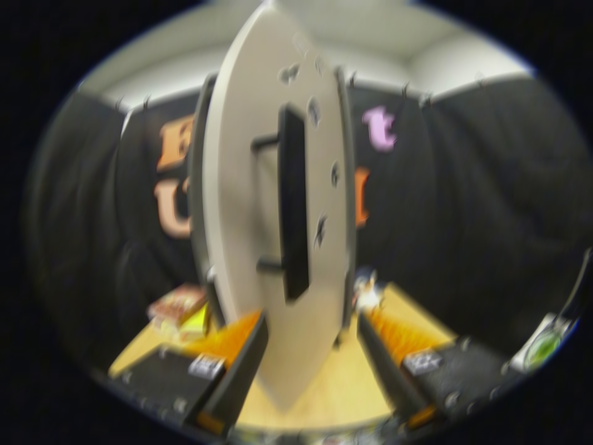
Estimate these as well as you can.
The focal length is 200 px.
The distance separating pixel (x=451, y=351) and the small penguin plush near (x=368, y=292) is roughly 69.6 centimeters.
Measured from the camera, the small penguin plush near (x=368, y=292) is 68.6 centimeters away.
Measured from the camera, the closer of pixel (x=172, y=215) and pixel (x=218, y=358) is pixel (x=218, y=358).
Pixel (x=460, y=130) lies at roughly 70.4 centimeters from the camera.
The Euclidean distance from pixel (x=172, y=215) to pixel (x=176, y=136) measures 45.2 centimeters.
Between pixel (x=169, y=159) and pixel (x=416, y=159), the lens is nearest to pixel (x=169, y=159).
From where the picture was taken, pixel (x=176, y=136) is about 78.0 centimeters away.
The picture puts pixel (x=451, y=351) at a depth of 5.6 centimeters.
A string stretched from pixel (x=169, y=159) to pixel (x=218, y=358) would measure 100.1 centimeters.
